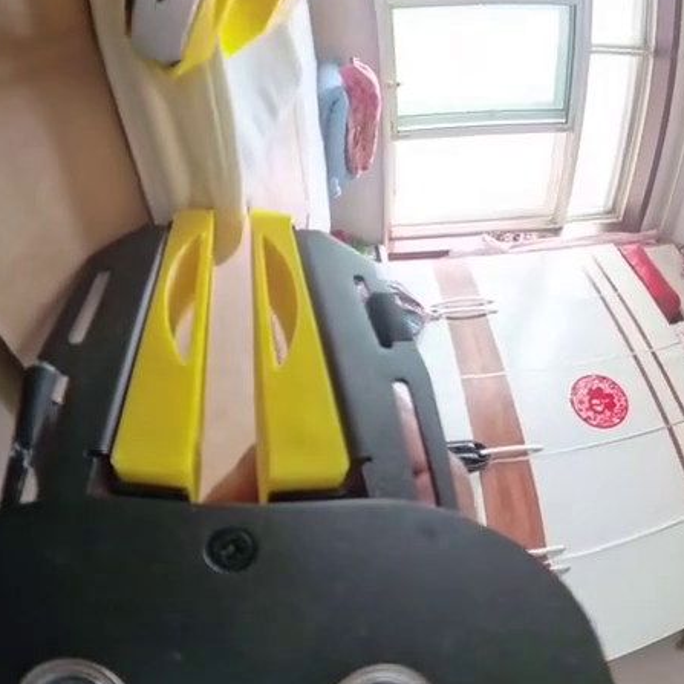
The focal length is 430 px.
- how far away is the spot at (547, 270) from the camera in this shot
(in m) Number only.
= 3.928
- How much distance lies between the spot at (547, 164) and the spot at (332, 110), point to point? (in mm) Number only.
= 2757
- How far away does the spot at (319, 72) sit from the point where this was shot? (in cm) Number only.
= 265.4
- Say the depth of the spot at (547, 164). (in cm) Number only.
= 414.4
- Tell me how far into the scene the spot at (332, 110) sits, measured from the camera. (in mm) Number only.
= 2597
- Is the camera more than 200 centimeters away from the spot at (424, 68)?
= Yes.
